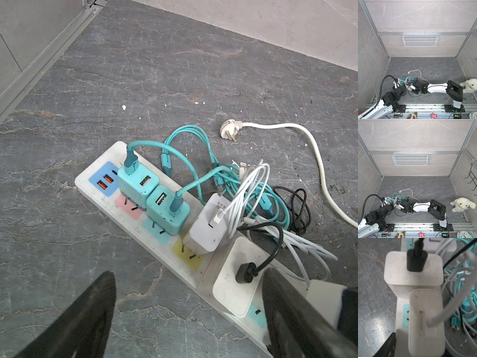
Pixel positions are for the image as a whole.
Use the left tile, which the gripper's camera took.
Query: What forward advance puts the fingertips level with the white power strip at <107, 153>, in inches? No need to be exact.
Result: 7 inches
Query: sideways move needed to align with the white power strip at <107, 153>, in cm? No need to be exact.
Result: left 11 centimetres
